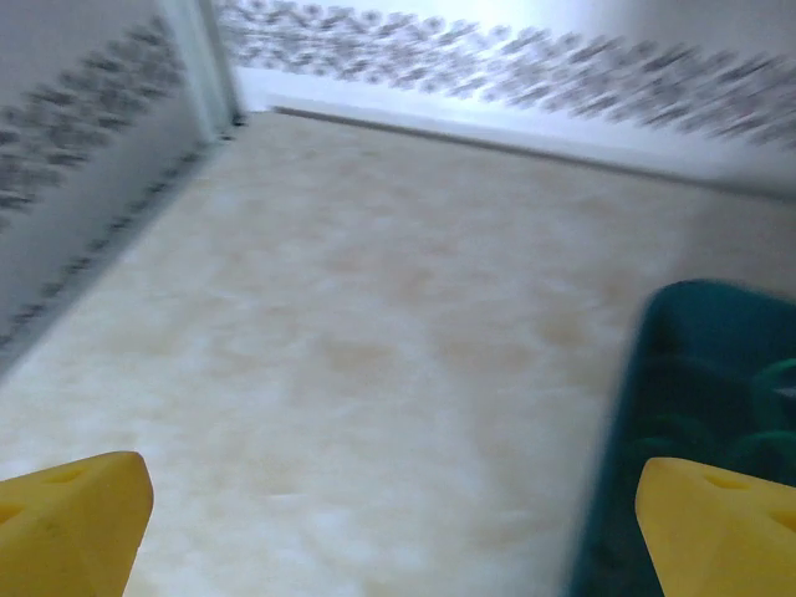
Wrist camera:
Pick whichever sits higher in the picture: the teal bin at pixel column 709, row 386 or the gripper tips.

the teal bin at pixel column 709, row 386

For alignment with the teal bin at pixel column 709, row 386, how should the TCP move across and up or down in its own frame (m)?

right 0.202 m, then down 0.112 m

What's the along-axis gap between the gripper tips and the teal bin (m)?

0.187 m

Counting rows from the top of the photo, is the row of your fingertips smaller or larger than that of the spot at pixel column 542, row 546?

smaller

